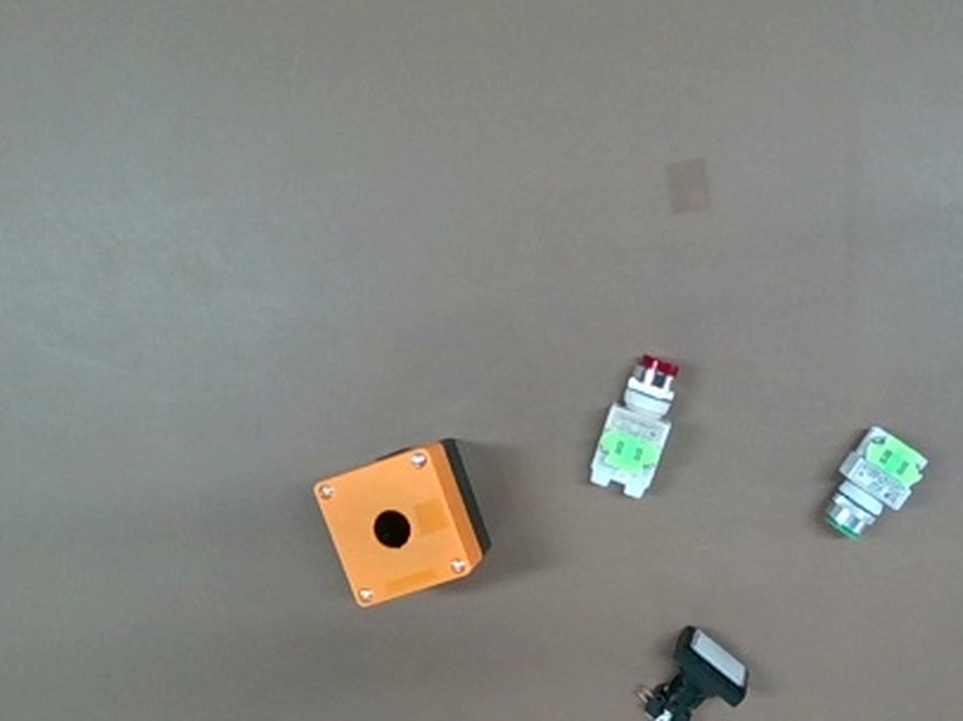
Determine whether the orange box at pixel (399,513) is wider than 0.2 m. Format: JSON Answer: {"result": false}
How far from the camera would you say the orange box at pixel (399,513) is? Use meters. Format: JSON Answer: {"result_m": 0.525}
